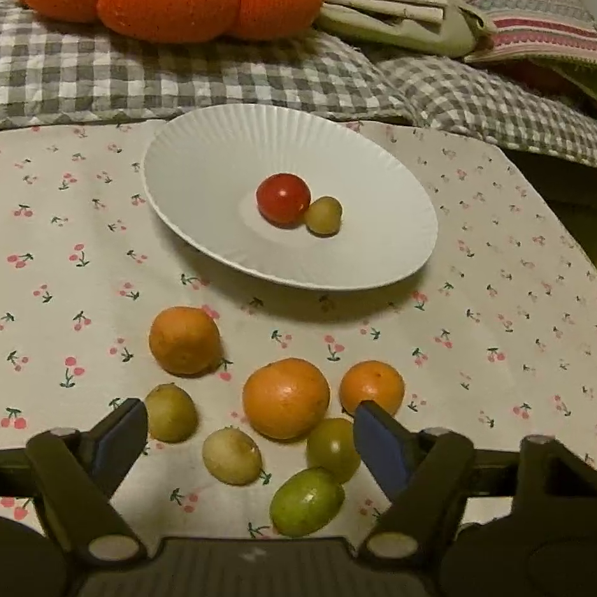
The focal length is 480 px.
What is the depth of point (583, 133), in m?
0.623
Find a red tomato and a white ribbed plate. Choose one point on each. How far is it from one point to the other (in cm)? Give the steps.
Red tomato: at (281, 197), depth: about 32.4 cm
White ribbed plate: at (203, 168), depth: about 34.0 cm
Difference in the image plane: about 6.2 cm
Depth difference = 34.0 - 32.4 = 1.6 cm
Straight-line distance = sqrt(difference in the image plane^2 + depth difference^2) = sqrt(6.2^2 + 1.6^2) = 6.4 cm
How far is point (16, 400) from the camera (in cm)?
21.7
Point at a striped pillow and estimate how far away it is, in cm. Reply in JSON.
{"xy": [539, 18], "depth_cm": 55.6}
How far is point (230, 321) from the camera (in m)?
0.279
